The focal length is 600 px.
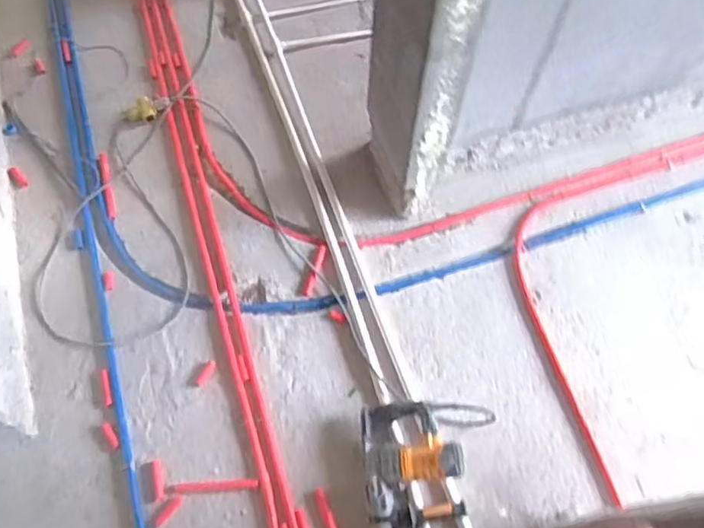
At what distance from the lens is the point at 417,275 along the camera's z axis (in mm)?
1704

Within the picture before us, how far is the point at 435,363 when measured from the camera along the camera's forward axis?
1.588 m

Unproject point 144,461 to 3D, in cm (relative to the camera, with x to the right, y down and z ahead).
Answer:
(-50.2, 47.8, 145.2)

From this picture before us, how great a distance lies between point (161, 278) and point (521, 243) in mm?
1047

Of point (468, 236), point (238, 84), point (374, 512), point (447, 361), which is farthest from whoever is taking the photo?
point (238, 84)

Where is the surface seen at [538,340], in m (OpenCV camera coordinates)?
(0.502, 0.206, 1.617)

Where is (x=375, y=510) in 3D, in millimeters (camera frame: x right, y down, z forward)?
(53, 566, 1381)

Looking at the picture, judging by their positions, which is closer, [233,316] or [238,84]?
[233,316]

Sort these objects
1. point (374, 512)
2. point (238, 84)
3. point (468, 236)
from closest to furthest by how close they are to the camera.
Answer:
1. point (374, 512)
2. point (468, 236)
3. point (238, 84)

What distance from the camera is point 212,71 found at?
6.626 ft

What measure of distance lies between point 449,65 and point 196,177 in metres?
0.905

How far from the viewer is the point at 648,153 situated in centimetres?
192.3

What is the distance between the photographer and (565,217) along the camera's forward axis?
71.58 inches

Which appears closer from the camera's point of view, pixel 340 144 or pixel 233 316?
pixel 233 316

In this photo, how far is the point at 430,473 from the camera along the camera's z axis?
1.373 meters

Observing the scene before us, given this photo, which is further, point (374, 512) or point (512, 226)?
point (512, 226)

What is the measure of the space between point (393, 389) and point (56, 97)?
144.7cm

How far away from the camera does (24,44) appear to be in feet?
6.649

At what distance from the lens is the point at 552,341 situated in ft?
5.291

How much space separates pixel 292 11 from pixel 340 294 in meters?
1.208

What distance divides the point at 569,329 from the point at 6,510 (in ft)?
4.920

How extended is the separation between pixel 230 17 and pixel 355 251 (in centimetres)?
106.3

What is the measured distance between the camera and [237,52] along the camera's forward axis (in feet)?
6.740
